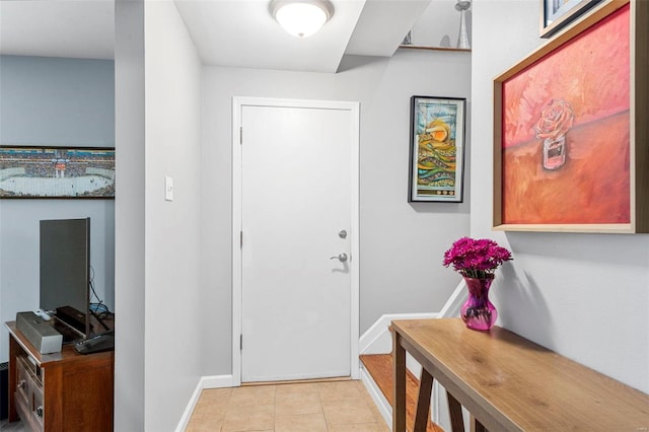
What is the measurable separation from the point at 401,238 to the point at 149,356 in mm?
1879

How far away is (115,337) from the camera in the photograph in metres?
1.56

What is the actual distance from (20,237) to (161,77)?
1.80 metres

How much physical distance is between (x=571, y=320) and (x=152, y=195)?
160cm

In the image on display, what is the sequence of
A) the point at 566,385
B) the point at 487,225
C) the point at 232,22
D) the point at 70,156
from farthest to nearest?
the point at 70,156 > the point at 232,22 > the point at 487,225 > the point at 566,385

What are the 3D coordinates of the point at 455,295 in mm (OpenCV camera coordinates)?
(649, 393, 1813)

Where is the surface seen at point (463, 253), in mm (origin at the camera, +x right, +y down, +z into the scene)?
(469, 125, 1235)

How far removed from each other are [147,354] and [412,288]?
1923mm

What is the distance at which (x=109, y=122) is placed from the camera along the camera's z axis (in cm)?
269

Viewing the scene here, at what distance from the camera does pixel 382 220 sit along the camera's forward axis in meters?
2.80

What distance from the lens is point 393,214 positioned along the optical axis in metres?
2.82

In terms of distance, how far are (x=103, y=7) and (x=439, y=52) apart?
226 cm

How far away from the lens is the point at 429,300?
2.87 metres

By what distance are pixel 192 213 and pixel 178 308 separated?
625 millimetres

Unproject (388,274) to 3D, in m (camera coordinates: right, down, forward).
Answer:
(0.49, 0.45, 2.81)

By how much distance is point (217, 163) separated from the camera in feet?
8.70

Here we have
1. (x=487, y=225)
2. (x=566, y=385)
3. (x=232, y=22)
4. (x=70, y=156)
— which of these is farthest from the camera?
(x=70, y=156)

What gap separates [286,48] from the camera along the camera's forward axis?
2.35m

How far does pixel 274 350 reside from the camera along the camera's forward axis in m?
2.68

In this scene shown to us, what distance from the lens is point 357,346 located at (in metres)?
2.73

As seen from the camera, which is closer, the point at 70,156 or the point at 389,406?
the point at 389,406

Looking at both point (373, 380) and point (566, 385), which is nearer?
point (566, 385)

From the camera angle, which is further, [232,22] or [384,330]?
[384,330]
